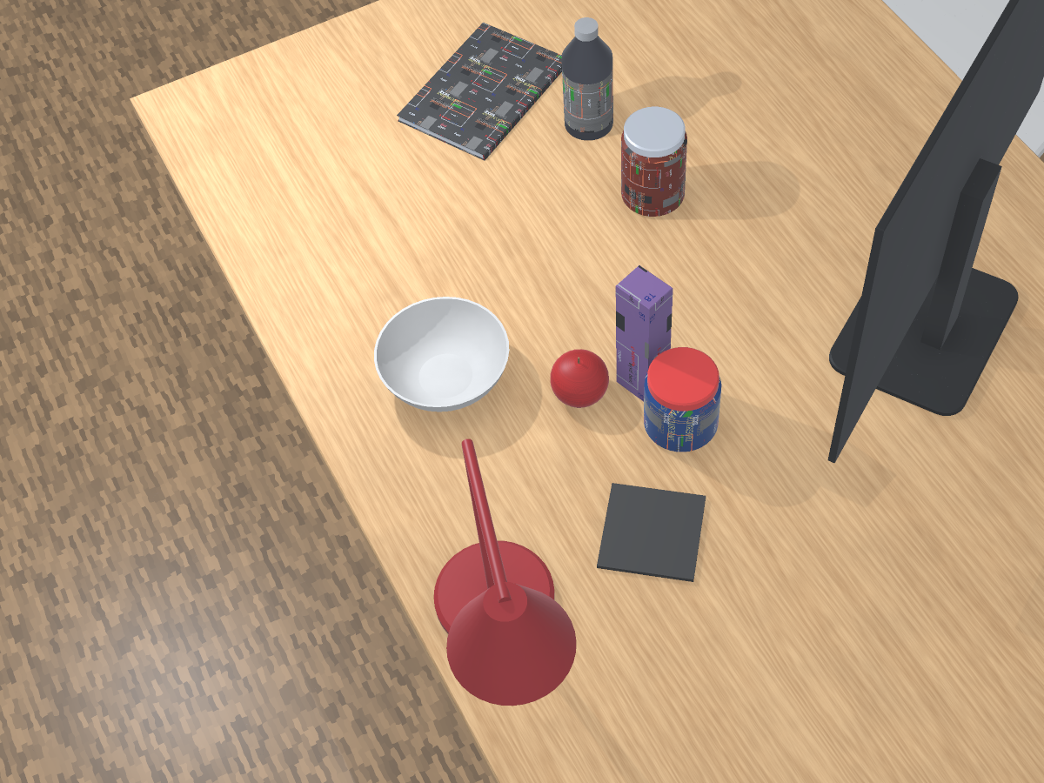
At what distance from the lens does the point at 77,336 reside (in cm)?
311.0

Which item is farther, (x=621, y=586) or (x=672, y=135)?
(x=672, y=135)

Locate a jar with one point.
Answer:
(682, 399)

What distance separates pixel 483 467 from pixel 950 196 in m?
0.606

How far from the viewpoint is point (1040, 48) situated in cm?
176.6

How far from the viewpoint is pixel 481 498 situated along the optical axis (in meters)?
1.490

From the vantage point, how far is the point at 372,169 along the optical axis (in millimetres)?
2088

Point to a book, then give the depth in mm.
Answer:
(482, 90), 2143 mm

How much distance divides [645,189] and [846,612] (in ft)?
1.980

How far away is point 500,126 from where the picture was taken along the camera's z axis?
2103 mm

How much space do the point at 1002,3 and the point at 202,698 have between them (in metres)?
1.898

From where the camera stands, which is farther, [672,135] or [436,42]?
[436,42]

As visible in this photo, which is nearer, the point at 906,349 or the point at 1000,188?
the point at 906,349

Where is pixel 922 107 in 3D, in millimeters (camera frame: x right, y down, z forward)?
(541, -384, 2096)

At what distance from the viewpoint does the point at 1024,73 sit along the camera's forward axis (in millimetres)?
1727

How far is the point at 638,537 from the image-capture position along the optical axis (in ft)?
5.722

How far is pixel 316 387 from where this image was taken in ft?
6.205

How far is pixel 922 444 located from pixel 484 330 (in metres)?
0.536

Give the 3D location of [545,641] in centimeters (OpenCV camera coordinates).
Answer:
(2.2, 22.9, 141.8)
